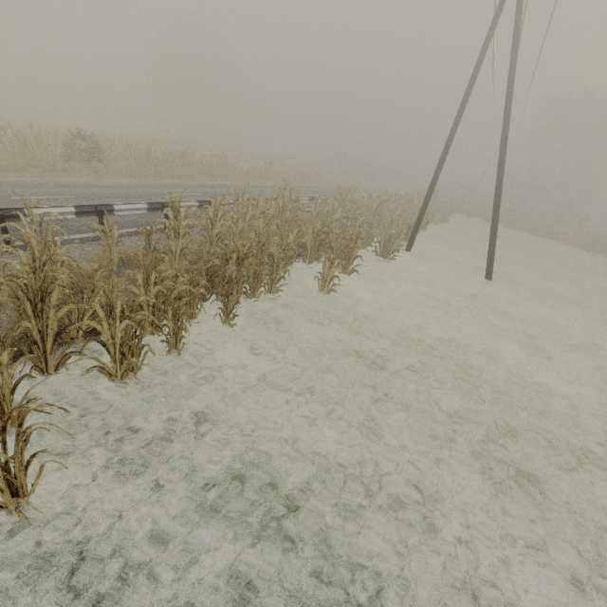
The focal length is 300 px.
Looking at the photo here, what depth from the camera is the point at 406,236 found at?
50.7ft

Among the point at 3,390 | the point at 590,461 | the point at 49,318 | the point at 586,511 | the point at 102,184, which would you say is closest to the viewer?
the point at 3,390

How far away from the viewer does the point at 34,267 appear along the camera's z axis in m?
4.43

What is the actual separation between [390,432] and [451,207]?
33.9 m

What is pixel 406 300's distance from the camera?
34.2 ft

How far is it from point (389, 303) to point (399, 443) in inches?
217

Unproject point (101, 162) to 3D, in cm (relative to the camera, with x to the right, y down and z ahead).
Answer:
(-1179, -820, 1767)

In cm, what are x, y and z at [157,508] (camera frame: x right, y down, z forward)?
(-165, 233, 344)

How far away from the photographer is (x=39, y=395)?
4.36 metres

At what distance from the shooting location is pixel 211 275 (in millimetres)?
6684

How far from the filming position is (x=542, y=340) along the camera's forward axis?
32.0ft

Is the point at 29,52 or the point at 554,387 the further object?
the point at 29,52

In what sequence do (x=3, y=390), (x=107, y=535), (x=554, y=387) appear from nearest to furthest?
(x=107, y=535)
(x=3, y=390)
(x=554, y=387)

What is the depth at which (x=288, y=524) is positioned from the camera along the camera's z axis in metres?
3.58

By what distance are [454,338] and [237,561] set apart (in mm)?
7615

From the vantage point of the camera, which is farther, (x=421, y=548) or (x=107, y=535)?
(x=421, y=548)

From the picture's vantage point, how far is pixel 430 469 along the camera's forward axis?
4.66 meters

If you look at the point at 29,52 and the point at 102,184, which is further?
the point at 29,52

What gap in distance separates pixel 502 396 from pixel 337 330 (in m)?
3.90
